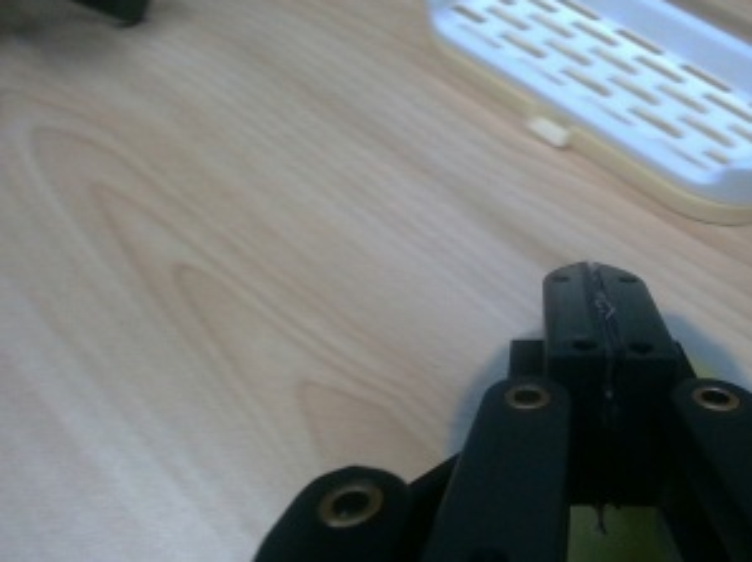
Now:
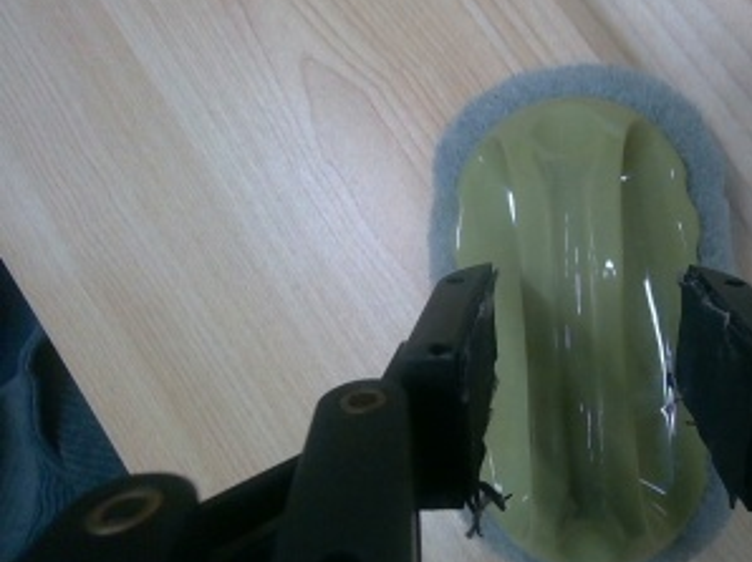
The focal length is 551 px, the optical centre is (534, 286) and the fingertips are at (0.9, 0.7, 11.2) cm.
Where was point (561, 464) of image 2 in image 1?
out of view
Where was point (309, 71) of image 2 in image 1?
[309, 398]
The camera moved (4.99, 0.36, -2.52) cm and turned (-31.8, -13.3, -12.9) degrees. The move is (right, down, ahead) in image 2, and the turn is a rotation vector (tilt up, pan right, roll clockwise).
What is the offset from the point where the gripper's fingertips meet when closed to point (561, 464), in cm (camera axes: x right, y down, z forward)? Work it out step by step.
Same point in image 1: out of view, so can't triangulate
Depth by eye ≈ 12.3 cm
Right of the camera = (x - centre x) × depth / focal length = (561 - 534) × 12.3 / 551 = 0.6 cm
Down from the camera = (y - centre y) × depth / focal length = (464 - 286) × 12.3 / 551 = 4.0 cm
Offset = (right, down, depth) - fingertips = (0.6, 4.0, 12.3) - (0.9, 0.7, 11.2) = (-0.3, 3.3, 1.1) cm
Between the fingers? no
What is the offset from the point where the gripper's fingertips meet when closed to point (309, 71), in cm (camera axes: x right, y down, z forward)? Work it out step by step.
Same point in image 1: (309, 398)
Lens distortion: small
Without the rotation = (309, 398) rotated by (31.8, 13.3, 12.9) degrees = (456, 46)
Parallax in x = 456 - 309 = 147 px
Pixels from centre = 456 - 534 = -78 px
Depth = (focal length × move right - pixels from centre × move ahead) / parallax = (551 × 4.99 - (-78) × (-2.52)) / 147 = (2749.49 - 196.56) / 147 = 2552.93 / 147 = 17.4 cm
Right of the camera = (x - centre x) × depth / focal length = (309 - 534) × 17.4 / 551 = -7.1 cm
Down from the camera = (y - centre y) × depth / focal length = (71 - 286) × 17.4 / 551 = -6.8 cm
Offset = (right, down, depth) - fingertips = (-7.1, -6.8, 17.4) - (0.9, 0.7, 11.2) = (-8.0, -7.5, 6.2) cm
Between the fingers? no
